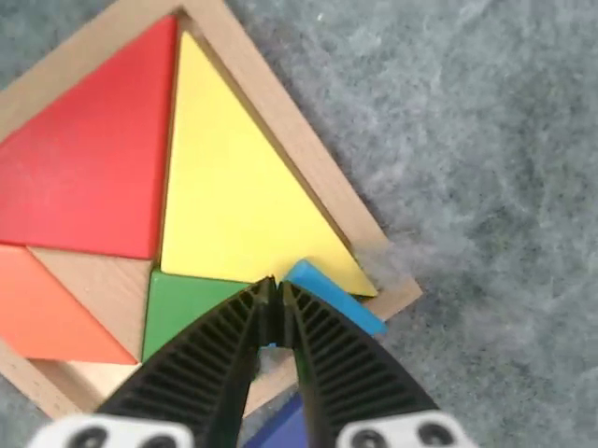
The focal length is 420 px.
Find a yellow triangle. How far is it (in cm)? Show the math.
Pixel: (234, 205)
Endpoints: (162, 250), (283, 161)
Apparent size = √((283 - 162)² + (250 - 161)²) = 150 px
Actual size ≈ 4.5 cm
Distance = focal length · actual size / apparent size = 420 · 4.5 / 150 = 12.6 cm
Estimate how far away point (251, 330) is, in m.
0.106
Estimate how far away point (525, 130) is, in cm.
13.7
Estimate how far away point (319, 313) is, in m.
0.108
